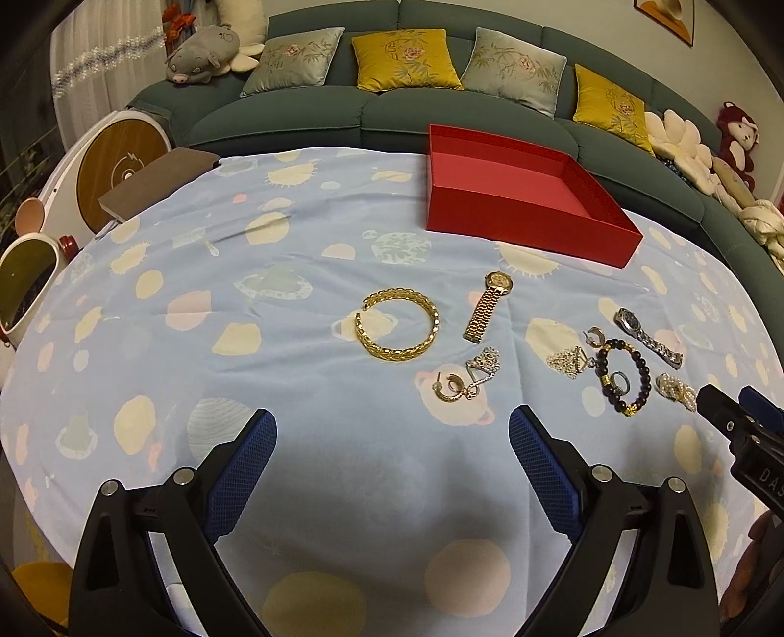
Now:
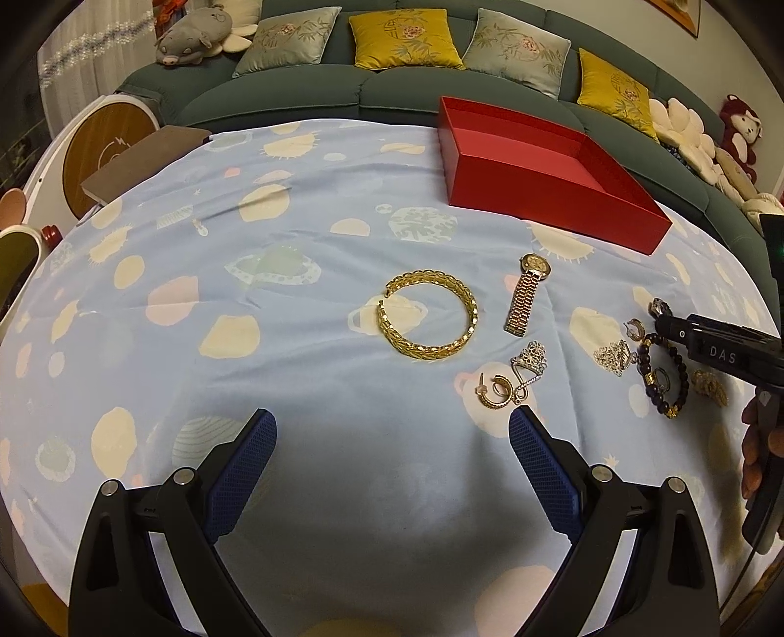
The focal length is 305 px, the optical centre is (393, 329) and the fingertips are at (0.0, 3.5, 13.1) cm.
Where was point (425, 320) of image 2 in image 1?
[395, 329]
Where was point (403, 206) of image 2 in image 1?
[385, 232]
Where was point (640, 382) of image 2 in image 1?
[596, 384]
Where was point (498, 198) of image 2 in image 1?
[471, 222]
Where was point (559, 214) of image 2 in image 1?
[530, 235]
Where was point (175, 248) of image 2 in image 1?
[190, 266]
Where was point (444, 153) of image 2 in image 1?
[427, 181]
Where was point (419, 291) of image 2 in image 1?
[392, 305]
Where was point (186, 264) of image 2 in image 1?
[199, 280]
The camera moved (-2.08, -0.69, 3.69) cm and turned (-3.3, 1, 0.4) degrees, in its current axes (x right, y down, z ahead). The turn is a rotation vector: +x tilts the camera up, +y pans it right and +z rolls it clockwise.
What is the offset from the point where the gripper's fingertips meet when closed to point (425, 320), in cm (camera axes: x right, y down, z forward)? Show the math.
Match in image 1: (395, 329)
Lens distortion: small
With the camera's turn undone = (395, 329) rotated by (3.3, -1, -0.4) degrees = (390, 311)
Disparity in x = 390 − 425 = -35 px
Pixels from centre = 390 − 393 = -3 px
Depth = (focal length × move right − pixels from centre × move ahead) ÷ disparity = (305 × (-2.08) − (-3) × 3.69) ÷ (-35) = (-634.4 − (-11.07)) ÷ (-35) = -623.33 ÷ (-35) = 17.8 cm
Right of the camera = (x − centre x) × depth ÷ focal length = (425 − 393) × 17.8 ÷ 305 = 1.9 cm
Down from the camera = (y − centre y) × depth ÷ focal length = (320 − 329) × 17.8 ÷ 305 = -0.5 cm
Offset = (right, down, depth) − fingertips = (1.9, -0.5, 17.8) − (0.0, 3.5, 13.1) = (1.9, -4.0, 4.7) cm
Would closing now pinch that exact spot? no
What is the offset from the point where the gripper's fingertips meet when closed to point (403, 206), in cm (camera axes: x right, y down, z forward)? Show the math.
Match in image 1: (385, 232)
Lens distortion: small
With the camera's turn undone = (385, 232) rotated by (3.3, -1, -0.4) degrees = (379, 212)
Disparity in x = 379 − 403 = -24 px
Pixels from centre = 379 − 393 = -14 px
Depth = (focal length × move right − pixels from centre × move ahead) ÷ disparity = (305 × (-2.08) − (-14) × 3.69) ÷ (-24) = (-634.4 − (-51.66)) ÷ (-24) = -582.74 ÷ (-24) = 24.3 cm
Right of the camera ≈ 0.8 cm
Down from the camera ≈ -10.4 cm
Offset = (right, down, depth) − fingertips = (0.8, -10.4, 24.3) − (0.0, 3.5, 13.1) = (0.8, -13.9, 11.2) cm
Would closing now pinch that exact spot? no
